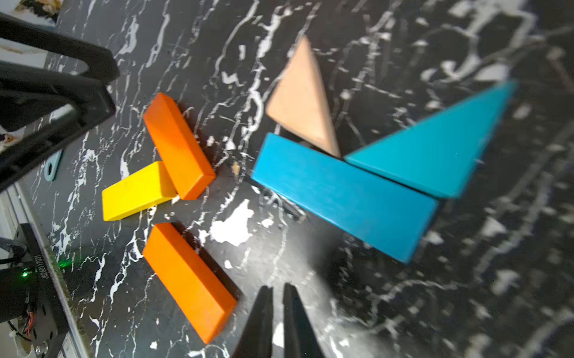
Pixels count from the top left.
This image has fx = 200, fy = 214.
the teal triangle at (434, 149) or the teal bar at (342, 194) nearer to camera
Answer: the teal triangle
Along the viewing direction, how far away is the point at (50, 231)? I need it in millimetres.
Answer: 285 mm
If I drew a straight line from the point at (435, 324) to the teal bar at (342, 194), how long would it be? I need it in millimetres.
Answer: 70 mm
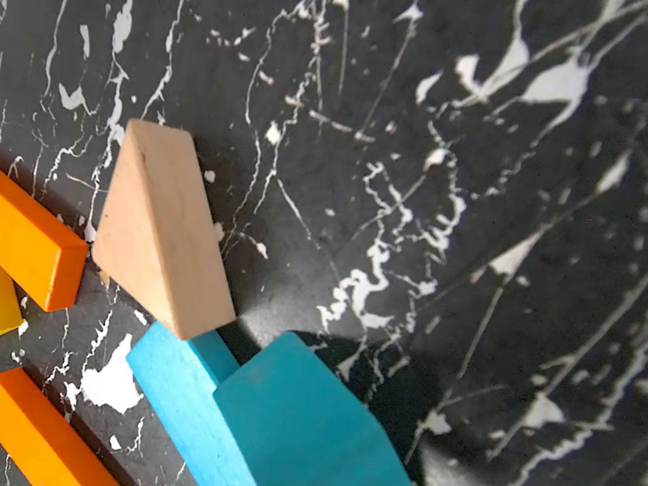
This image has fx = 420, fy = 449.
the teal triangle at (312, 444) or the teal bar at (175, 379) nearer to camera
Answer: the teal triangle
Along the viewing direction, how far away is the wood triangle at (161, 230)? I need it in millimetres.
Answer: 106 mm
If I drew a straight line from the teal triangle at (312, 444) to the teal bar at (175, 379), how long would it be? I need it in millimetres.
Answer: 52 mm
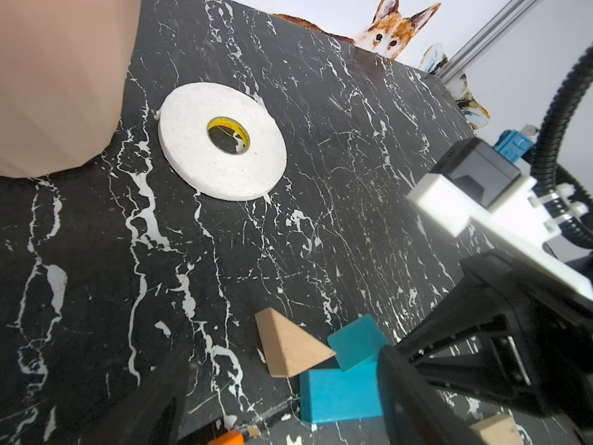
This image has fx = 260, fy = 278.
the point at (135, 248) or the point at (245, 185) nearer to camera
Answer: the point at (135, 248)
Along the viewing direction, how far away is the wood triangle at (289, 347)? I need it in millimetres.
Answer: 171 mm
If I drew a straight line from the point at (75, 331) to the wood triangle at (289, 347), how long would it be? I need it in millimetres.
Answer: 123 mm
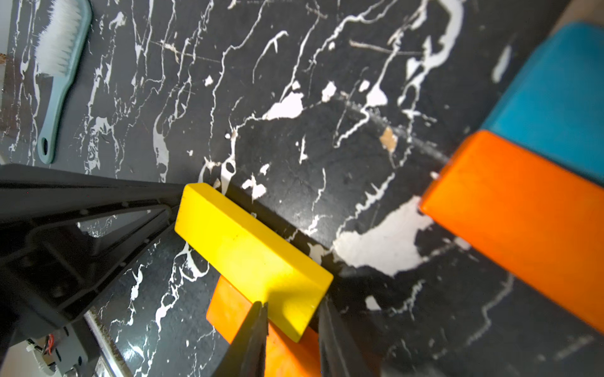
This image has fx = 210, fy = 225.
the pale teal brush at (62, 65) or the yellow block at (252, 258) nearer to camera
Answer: the yellow block
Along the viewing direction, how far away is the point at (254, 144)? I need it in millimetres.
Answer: 114 mm
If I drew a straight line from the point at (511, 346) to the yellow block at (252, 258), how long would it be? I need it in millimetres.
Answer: 99 mm
